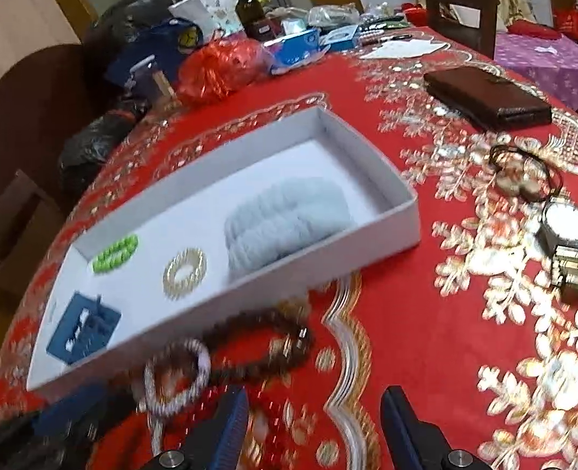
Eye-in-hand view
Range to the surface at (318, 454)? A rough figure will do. 13 centimeters.
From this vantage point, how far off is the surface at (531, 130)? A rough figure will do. 25 centimeters.
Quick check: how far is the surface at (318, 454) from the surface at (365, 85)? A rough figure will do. 47 centimeters.
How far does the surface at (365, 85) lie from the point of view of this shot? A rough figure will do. 45 centimeters.
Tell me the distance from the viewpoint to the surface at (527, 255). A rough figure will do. 16 centimeters.
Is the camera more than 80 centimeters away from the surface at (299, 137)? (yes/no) No.
